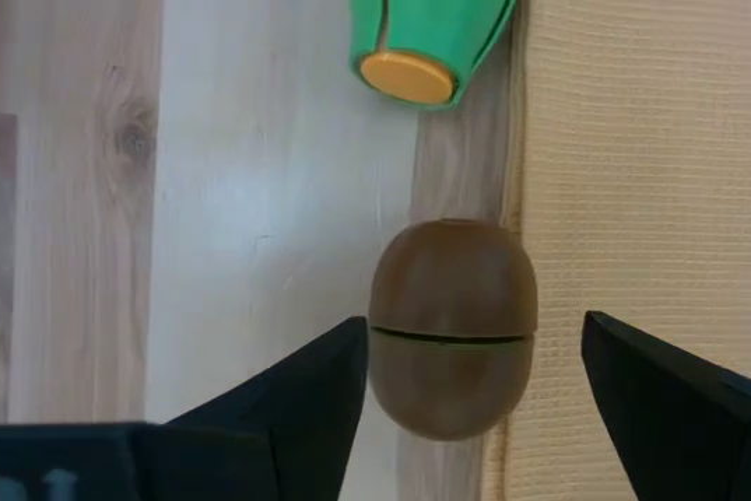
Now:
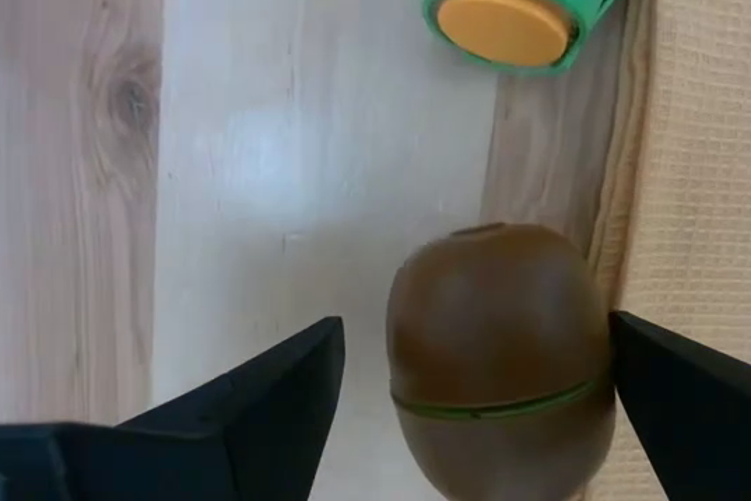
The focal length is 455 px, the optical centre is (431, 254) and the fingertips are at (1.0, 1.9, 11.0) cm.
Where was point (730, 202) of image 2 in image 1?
[599, 199]
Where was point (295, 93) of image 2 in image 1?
[263, 133]
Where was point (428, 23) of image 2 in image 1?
[356, 76]
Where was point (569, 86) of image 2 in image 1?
[473, 116]
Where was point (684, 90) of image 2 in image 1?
[553, 117]
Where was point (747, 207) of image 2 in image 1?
[613, 203]
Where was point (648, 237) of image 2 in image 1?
[537, 227]
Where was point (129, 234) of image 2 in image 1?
[130, 243]
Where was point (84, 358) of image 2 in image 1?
[90, 350]
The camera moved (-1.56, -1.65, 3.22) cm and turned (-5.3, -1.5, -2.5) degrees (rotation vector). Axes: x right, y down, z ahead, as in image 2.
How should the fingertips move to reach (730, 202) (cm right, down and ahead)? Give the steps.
Match in image 1: (599, 199)
Lens distortion: small
With the camera's turn undone = (599, 199) rotated by (5.3, 1.5, 2.5) degrees = (619, 163)
Disparity in x = 619 − 730 = -111 px
Pixels from centre = 619 − 431 = 188 px
Depth = (focal length × move right − pixels from centre × move ahead) / disparity = (455 × (-1.56) − 188 × 3.22) / (-111) = (-709.8 − 605.36) / (-111) = -1315.16 / (-111) = 11.8 cm
Right of the camera = (x − centre x) × depth / focal length = (730 − 431) × 11.8 / 455 = 7.8 cm
Down from the camera = (y − centre y) × depth / focal length = (202 − 254) × 11.8 / 455 = -1.3 cm
From the fingertips = (right, down, depth) − fingertips = (7.8, -1.3, 11.8) − (1.0, 1.9, 11.0) = (6.8, -3.2, 0.8) cm
Would the fingertips close on that exact spot? no
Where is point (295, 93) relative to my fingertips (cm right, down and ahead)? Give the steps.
Match in image 1: (263, 133)
Lens distortion: small
With the camera's turn undone = (263, 133) rotated by (5.3, 1.5, 2.5) degrees = (278, 81)
Disparity in x = 278 − 295 = -17 px
Pixels from centre = 278 − 431 = -153 px
Depth = (focal length × move right − pixels from centre × move ahead) / disparity = (455 × (-1.56) − (-153) × 3.22) / (-17) = (-709.8 − (-492.66)) / (-17) = -217.14 / (-17) = 12.8 cm
Right of the camera = (x − centre x) × depth / focal length = (295 − 431) × 12.8 / 455 = -3.8 cm
Down from the camera = (y − centre y) × depth / focal length = (93 − 254) × 12.8 / 455 = -4.5 cm
From the fingertips = (right, down, depth) − fingertips = (-3.8, -4.5, 12.8) − (1.0, 1.9, 11.0) = (-4.8, -6.4, 1.8) cm
Would the fingertips close on that exact spot? no
